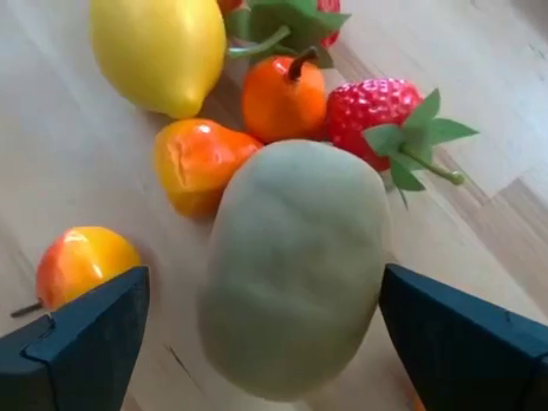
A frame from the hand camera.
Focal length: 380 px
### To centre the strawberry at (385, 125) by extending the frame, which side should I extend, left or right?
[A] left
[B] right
[B] right

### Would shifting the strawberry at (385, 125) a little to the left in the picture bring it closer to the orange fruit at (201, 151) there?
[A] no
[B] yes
[B] yes

